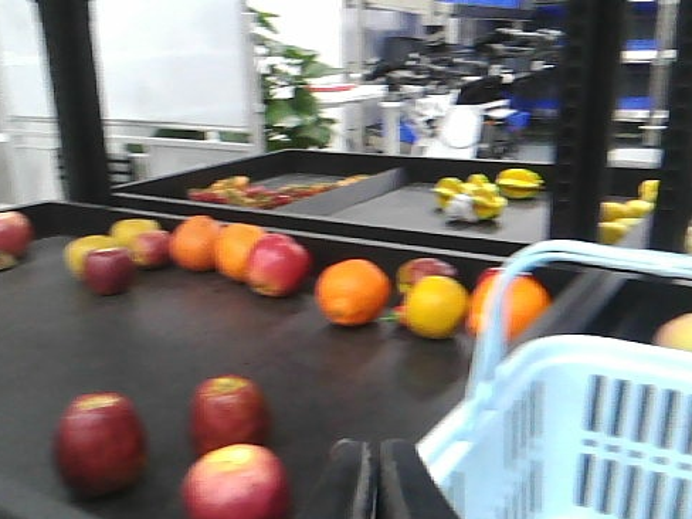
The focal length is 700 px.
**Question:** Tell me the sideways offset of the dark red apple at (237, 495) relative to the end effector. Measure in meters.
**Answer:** Left 0.091 meters

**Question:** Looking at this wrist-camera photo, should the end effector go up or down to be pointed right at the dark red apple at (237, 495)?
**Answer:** Down

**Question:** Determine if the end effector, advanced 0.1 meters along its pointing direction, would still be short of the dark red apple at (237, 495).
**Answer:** Yes

